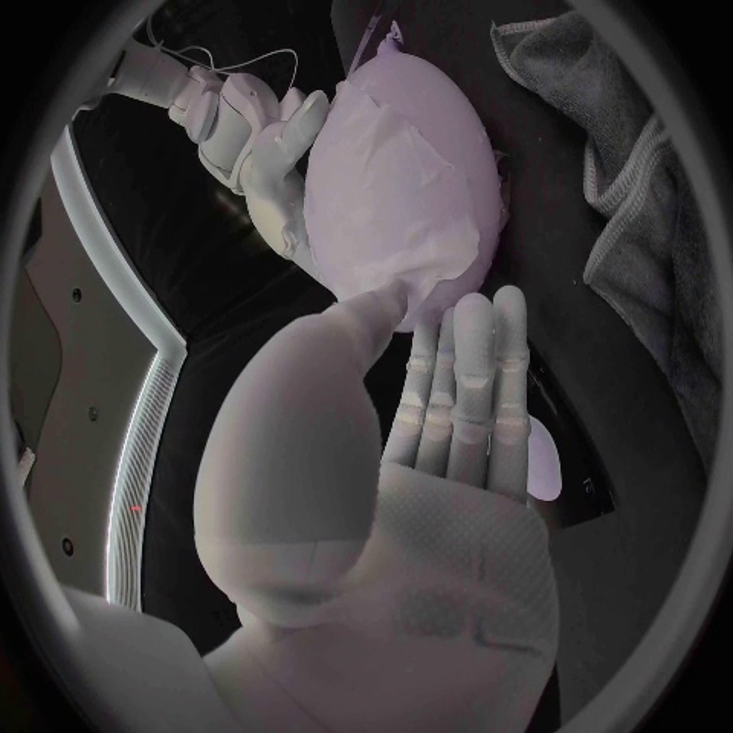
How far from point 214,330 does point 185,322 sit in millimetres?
267

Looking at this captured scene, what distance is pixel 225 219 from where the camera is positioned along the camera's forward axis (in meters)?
0.806

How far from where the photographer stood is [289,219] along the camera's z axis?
18.9cm

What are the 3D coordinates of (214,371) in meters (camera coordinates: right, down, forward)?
(-0.820, 0.020, 0.916)

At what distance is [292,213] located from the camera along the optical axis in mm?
190

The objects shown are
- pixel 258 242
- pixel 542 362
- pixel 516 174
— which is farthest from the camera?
pixel 258 242

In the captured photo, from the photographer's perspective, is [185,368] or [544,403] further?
[185,368]

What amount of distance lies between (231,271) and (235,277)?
4.1cm

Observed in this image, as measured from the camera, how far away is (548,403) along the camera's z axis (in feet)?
0.438

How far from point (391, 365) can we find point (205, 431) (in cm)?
82.4

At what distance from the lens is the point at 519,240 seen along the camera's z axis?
0.127m

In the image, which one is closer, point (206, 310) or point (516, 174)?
point (516, 174)

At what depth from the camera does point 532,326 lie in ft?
0.461

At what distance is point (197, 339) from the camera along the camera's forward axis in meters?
1.137

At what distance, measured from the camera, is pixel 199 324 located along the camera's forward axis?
110.6cm

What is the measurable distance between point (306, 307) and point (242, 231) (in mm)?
501

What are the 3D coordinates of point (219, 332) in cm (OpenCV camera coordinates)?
(-94.7, -17.6, 109.7)

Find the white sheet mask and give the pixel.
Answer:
[403,170]
